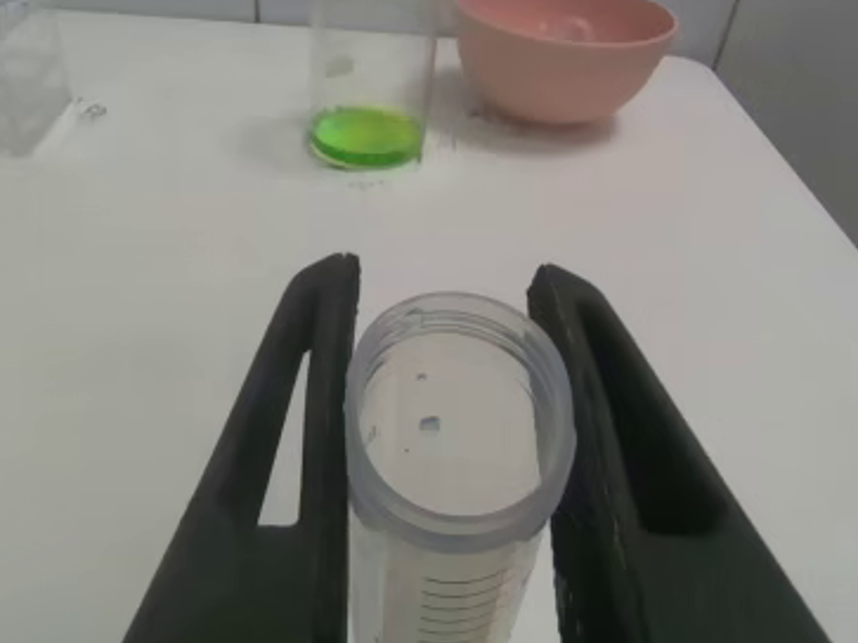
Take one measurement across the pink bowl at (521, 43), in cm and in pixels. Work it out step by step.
Actual size ~ 12.7 cm
Edge pixels: (459, 49), (665, 49)
Size in the image = 665 - 459 = 206 px
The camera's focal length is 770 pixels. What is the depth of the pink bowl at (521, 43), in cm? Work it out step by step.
Distance = focal length * actual size / size in the image = 770 * 12.7 / 206 = 47.5 cm
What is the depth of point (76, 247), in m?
0.387
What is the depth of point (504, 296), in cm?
37.7
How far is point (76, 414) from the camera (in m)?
0.300
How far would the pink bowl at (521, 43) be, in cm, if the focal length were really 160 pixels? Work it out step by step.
Distance = focal length * actual size / size in the image = 160 * 12.7 / 206 = 9.9 cm
